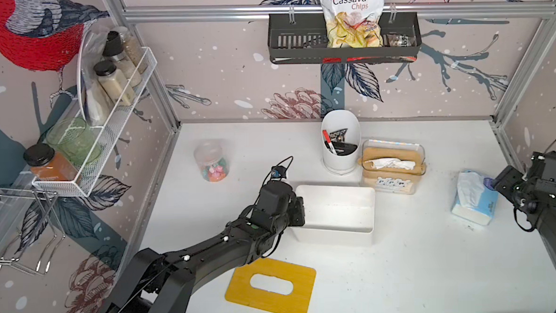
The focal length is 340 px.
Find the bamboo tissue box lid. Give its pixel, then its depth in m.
(414, 155), 1.031 m
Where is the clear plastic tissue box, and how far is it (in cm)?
(386, 166), 94.9 cm
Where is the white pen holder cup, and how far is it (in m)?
(340, 129), 1.051 m
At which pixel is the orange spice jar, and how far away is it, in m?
(51, 165), 0.611 m
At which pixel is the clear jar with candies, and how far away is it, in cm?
(215, 166), 106.6 cm
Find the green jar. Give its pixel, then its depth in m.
(76, 140), 0.688 m
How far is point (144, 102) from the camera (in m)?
1.10
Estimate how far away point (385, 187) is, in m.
1.02
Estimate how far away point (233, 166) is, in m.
1.10
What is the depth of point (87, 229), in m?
0.84
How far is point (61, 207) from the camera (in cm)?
76.5
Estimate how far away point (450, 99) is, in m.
1.24
